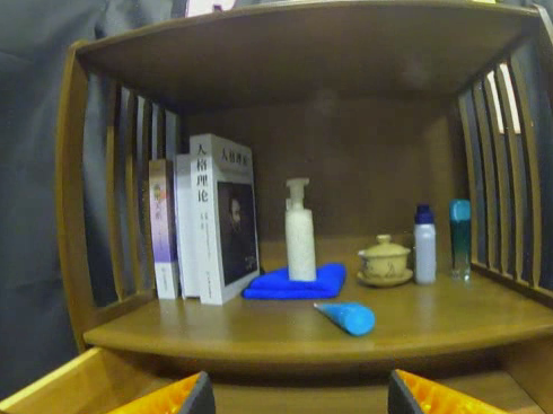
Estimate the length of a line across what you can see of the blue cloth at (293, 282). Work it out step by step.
Actual span ≈ 13.9 cm
Edges: (249, 284), (344, 280)
Span in the image = √((344 − 249)² + (284 − 280)²) = 95 px
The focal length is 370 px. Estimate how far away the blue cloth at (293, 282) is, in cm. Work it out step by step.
Distance = focal length × actual span ÷ span in the image = 370 × 13.9 ÷ 95 = 54.1 cm
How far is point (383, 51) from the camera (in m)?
0.418
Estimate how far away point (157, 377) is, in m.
0.446
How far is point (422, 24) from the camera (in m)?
0.335
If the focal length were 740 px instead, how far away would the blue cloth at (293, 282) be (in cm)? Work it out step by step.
Distance = focal length × actual span ÷ span in the image = 740 × 13.9 ÷ 95 = 108.3 cm
